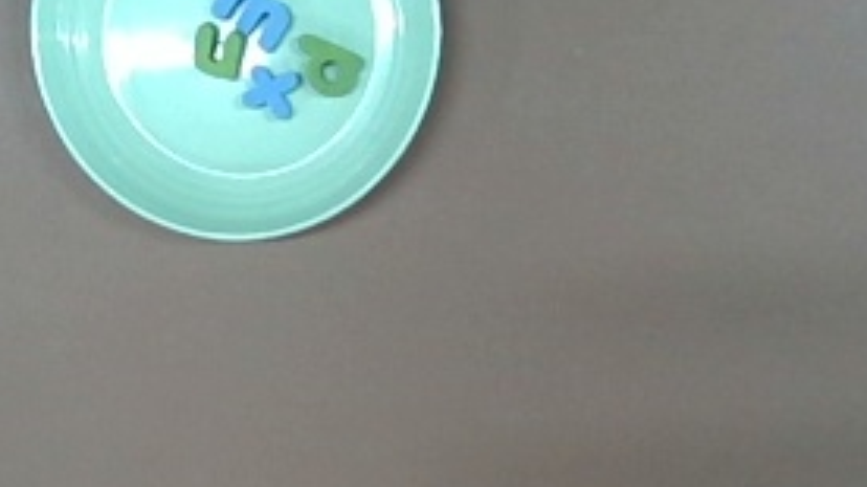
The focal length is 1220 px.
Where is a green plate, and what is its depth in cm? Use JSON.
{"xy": [127, 92], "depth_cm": 61.7}
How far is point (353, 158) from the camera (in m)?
0.61
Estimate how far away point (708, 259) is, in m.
0.62
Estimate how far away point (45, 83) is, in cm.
59.5
